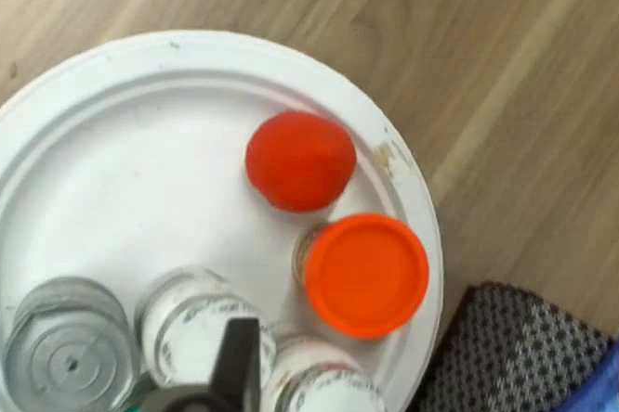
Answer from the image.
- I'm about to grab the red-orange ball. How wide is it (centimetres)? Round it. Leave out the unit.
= 4
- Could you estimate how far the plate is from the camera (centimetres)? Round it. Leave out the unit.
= 29
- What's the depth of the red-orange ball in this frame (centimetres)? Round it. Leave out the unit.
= 27
